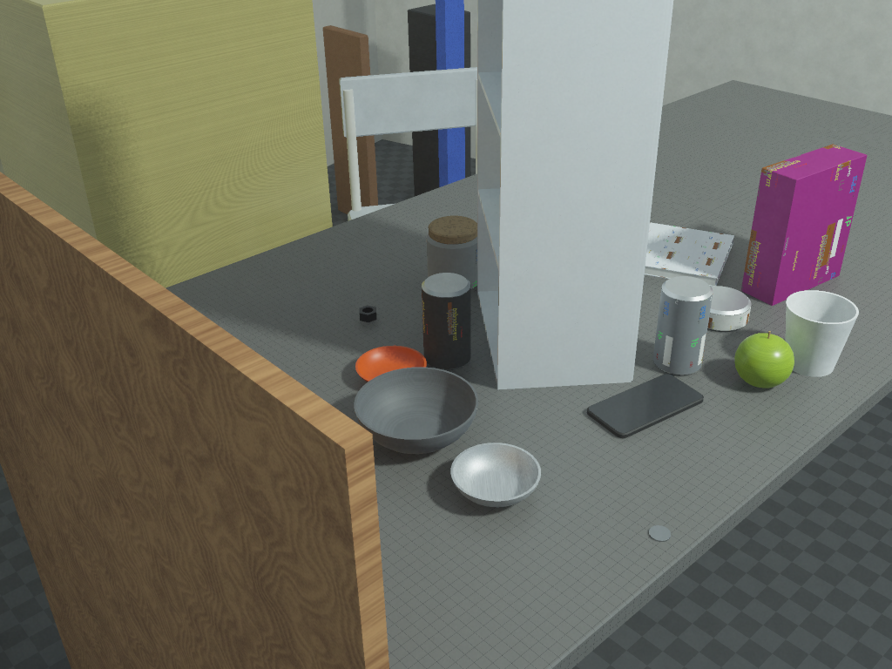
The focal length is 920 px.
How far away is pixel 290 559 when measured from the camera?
25.47 inches

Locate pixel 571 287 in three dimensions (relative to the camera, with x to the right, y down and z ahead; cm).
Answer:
(15.7, -6.0, 115.1)

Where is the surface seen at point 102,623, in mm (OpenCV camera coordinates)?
(-477, 401, 1273)

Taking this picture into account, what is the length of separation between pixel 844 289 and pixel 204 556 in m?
1.09

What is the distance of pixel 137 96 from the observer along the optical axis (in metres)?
2.14

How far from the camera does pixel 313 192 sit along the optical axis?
2595 mm

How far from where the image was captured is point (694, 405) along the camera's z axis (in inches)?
46.52

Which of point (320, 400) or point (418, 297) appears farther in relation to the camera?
point (418, 297)

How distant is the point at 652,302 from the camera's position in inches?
55.85

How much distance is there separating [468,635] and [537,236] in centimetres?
47.8

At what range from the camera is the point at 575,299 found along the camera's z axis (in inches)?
45.71

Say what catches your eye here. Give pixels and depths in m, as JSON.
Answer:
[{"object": "box", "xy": [801, 222], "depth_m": 1.351}, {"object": "coin", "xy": [659, 533], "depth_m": 0.985}]

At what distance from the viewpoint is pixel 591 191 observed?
1.09m

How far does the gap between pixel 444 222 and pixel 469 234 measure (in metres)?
0.06

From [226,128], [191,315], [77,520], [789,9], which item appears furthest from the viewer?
[789,9]

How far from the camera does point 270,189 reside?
2.49 meters

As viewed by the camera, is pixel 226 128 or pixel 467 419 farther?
pixel 226 128

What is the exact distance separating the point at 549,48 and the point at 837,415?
58.9 cm
